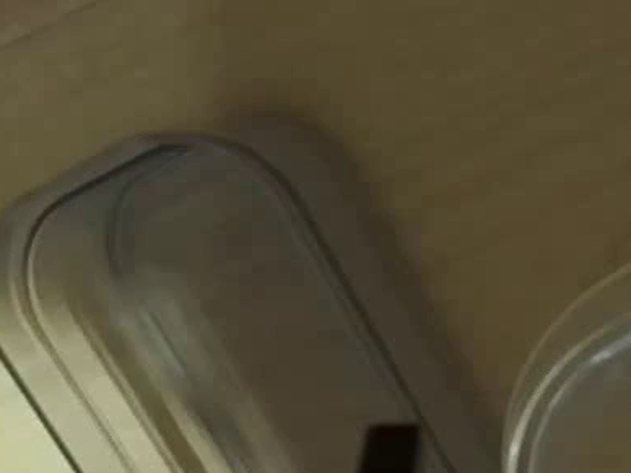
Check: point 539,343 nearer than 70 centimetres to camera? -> yep
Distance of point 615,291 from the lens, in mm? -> Somewhere near 287 millimetres.
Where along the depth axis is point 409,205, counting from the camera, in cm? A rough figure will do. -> Looks like 30 centimetres.
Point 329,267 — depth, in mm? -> About 312 millimetres.
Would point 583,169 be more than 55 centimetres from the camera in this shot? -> nope
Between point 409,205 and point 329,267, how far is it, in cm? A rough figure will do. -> Close to 3 centimetres.
